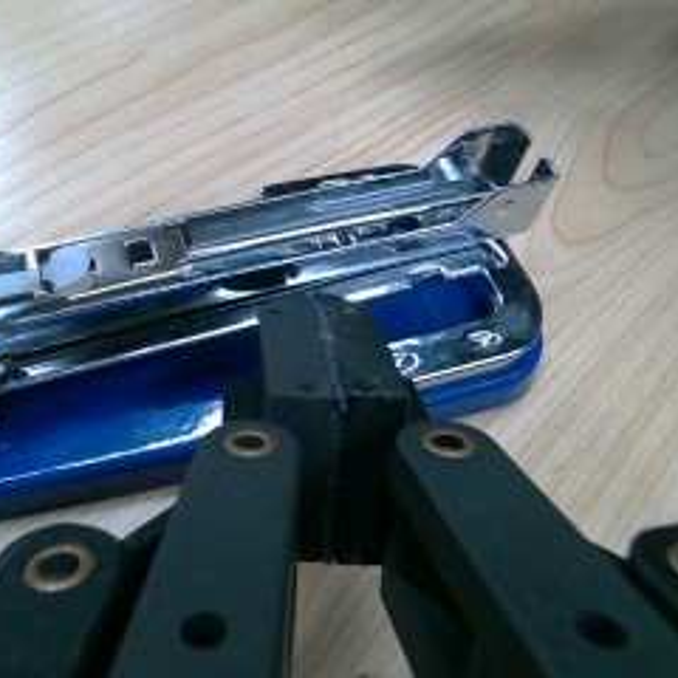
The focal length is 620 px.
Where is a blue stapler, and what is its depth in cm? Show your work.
Pixel: (12, 374)
Opposite edges: (89, 237), (133, 490)
Span in pixels = √((133 − 89)² + (490 − 237)²) = 257 px
Actual span ≈ 4.4 cm
Distance = focal length × actual span ÷ span in pixels = 620 × 4.4 ÷ 257 = 10.6 cm
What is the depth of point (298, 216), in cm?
11.2
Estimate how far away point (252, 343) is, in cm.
10.0
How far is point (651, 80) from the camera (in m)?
0.19
